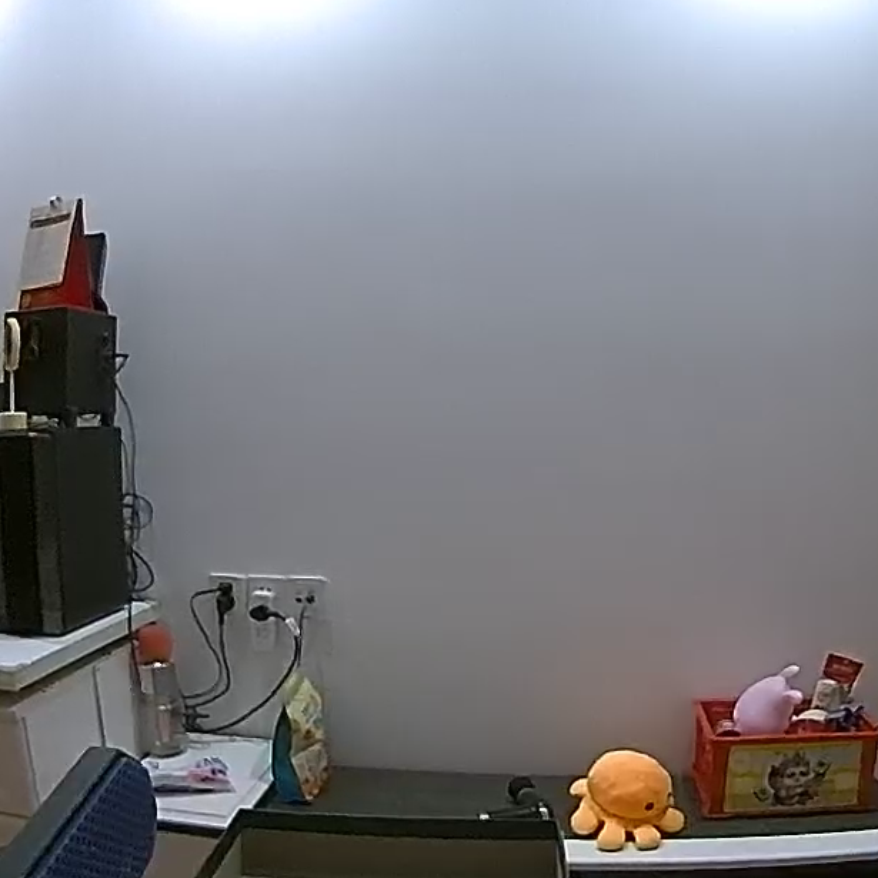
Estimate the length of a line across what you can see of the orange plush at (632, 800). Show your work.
Real span: about 15.6 cm
Edge pixels: (578, 800), (671, 800)
Span in the image = 671 - 578 = 93 px
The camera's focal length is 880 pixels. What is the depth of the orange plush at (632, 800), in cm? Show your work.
Depth = focal length * real span / span in the image = 880 * 15.6 / 93 = 147.6 cm
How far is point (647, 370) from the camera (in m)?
1.627
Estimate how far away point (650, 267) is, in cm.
161.1
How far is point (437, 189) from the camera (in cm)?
161.7
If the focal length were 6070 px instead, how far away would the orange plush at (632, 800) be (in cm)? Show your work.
Depth = focal length * real span / span in the image = 6070 * 15.6 / 93 = 1018.2 cm
